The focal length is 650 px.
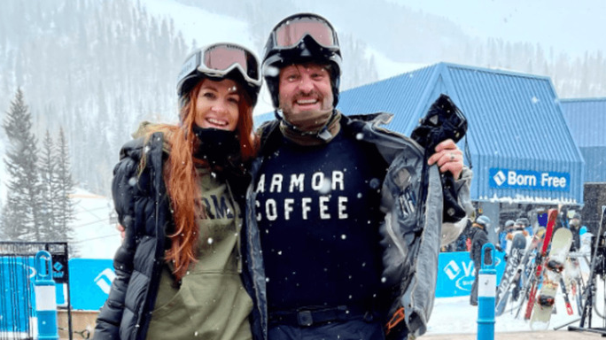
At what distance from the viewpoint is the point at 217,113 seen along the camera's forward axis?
9.54ft

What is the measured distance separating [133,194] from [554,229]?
406 inches

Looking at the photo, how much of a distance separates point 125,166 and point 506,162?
74.3 feet

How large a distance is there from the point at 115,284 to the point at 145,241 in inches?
10.0

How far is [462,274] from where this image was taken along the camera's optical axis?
15.2m

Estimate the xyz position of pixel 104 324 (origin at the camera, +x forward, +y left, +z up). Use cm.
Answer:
(278, 85, -66)

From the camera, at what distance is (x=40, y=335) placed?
609 cm

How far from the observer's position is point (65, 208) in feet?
147

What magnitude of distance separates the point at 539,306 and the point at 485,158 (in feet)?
43.6

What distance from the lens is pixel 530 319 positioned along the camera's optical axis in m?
11.4

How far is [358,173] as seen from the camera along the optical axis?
3.00m

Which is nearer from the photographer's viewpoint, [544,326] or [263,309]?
[263,309]

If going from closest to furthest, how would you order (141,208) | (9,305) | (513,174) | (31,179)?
(141,208)
(9,305)
(513,174)
(31,179)

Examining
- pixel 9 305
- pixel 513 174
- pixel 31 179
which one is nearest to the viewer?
pixel 9 305

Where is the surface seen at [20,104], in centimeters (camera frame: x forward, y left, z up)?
(4899, 2135, 500)

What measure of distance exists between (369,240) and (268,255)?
47 cm

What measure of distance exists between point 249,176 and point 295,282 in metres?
0.53

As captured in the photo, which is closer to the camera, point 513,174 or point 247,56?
point 247,56

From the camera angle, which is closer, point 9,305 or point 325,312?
point 325,312

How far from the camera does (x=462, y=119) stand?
2.88 meters

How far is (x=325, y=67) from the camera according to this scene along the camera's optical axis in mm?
3148

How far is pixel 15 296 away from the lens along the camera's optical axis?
32.2 ft

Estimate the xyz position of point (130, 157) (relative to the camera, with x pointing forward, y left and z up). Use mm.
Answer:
(2845, 758, 57)
